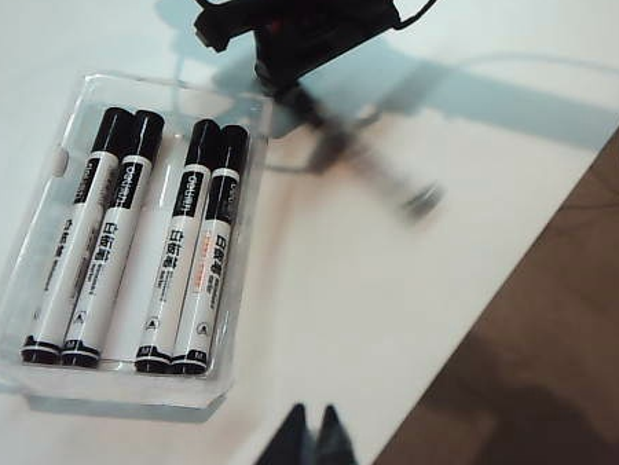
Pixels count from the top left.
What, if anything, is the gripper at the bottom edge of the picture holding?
nothing
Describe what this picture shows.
Four black-capped whiteboard markers lie in a clear plastic tray on a white table, with a black robotic device and a blurry, moving object next to them and gripper tips at the bottom edge.
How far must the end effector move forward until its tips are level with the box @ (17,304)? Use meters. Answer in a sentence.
Depth-wise, along the approach, the box @ (17,304) lies in front of the fingers by 0.154 m.
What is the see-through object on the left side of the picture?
a clear plastic tray
